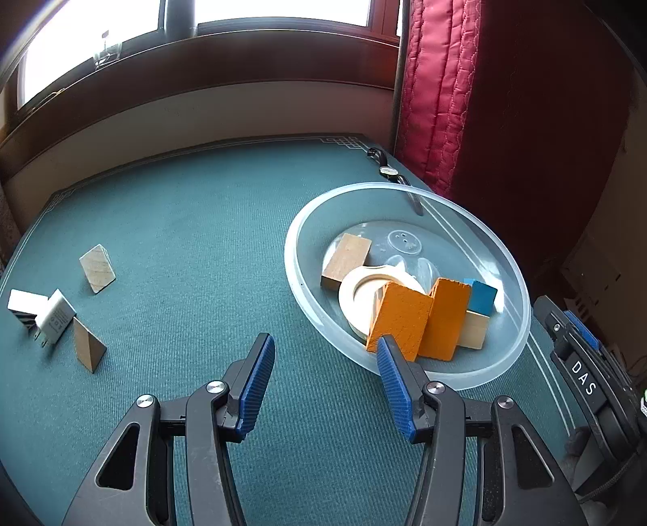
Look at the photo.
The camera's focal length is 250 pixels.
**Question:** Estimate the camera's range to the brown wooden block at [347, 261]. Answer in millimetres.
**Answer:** 207 millimetres.

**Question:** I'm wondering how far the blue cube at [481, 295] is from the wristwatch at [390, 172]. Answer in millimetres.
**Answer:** 244 millimetres.

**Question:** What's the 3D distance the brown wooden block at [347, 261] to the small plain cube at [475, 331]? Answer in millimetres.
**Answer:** 123 millimetres.

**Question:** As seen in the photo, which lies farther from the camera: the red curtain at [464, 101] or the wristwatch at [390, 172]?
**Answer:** The wristwatch.

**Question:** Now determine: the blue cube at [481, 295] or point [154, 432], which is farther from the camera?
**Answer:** The blue cube at [481, 295].

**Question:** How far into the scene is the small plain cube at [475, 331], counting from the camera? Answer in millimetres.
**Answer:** 170 millimetres.

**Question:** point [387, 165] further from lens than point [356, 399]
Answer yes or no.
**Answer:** Yes.

